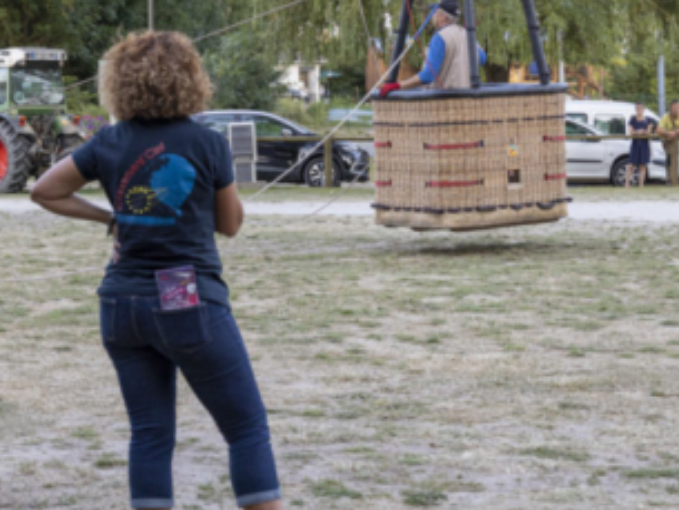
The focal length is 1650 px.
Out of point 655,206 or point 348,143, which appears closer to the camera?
point 655,206

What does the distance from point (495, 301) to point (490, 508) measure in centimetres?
574

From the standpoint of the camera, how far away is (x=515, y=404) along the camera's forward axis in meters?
7.63

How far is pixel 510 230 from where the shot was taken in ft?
57.6

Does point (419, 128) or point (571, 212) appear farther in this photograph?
point (571, 212)

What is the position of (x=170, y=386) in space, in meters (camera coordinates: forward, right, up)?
(4.87, -0.50, -0.39)

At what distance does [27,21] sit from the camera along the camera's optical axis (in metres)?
43.8

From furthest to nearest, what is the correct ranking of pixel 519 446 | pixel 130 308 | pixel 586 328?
pixel 586 328
pixel 519 446
pixel 130 308

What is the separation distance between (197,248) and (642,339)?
535 cm

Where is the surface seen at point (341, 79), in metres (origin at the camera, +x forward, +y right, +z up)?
(69.43, 0.10, 7.39)

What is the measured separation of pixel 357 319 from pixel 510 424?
354 centimetres

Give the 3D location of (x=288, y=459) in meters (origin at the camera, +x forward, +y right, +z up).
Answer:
(6.45, -0.20, -0.79)

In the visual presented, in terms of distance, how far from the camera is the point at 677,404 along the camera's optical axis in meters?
7.61

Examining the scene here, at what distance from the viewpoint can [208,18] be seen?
47.8 metres

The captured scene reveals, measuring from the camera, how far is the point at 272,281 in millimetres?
12948

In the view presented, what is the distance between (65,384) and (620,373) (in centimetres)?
278

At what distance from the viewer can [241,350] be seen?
187 inches

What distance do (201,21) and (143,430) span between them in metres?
43.3

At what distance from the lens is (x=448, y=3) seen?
560 inches

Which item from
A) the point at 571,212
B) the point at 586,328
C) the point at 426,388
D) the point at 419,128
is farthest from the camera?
the point at 571,212

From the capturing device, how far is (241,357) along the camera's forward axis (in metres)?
4.76

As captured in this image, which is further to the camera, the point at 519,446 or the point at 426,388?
the point at 426,388

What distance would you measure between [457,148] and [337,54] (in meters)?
18.4
